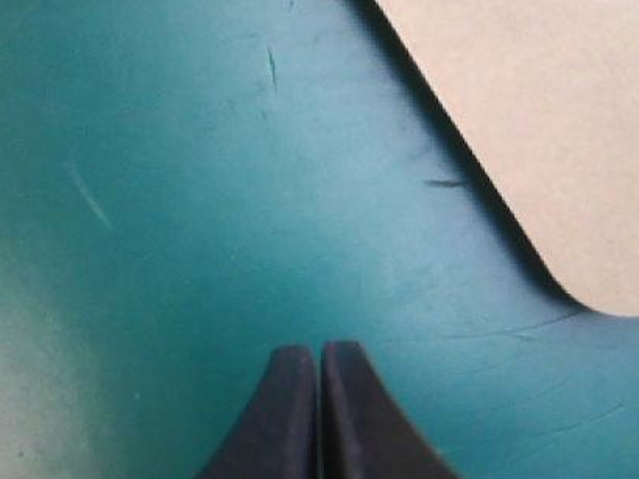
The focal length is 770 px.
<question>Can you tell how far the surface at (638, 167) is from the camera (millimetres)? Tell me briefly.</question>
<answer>The surface at (638, 167) lies at roughly 182 mm from the camera.</answer>
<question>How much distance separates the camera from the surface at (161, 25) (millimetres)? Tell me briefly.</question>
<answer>The z-distance from the camera to the surface at (161, 25) is 182 mm.</answer>
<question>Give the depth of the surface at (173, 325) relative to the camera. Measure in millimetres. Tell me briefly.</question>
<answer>The surface at (173, 325) appears at a camera distance of 179 mm.</answer>
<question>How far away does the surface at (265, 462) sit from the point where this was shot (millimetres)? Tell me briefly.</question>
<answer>The surface at (265, 462) appears at a camera distance of 84 mm.</answer>
